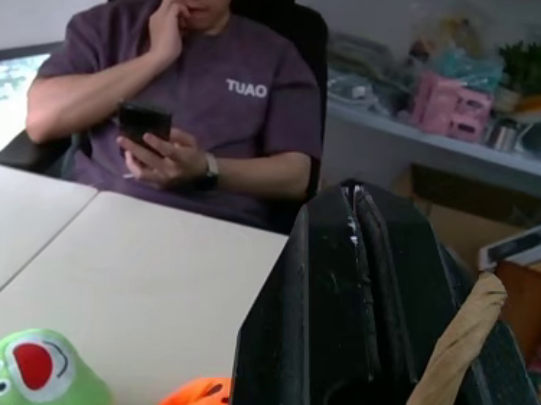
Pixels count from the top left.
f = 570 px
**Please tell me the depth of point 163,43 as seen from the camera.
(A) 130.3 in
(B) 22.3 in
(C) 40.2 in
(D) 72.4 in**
C

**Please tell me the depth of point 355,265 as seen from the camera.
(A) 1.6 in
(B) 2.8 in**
B

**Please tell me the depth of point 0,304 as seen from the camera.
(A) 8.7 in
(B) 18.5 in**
B

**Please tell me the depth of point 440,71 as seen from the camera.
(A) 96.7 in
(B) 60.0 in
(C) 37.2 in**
B

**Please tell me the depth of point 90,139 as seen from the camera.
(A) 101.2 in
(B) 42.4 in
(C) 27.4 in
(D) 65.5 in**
B

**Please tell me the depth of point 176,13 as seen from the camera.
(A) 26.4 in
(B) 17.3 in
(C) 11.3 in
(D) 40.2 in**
D

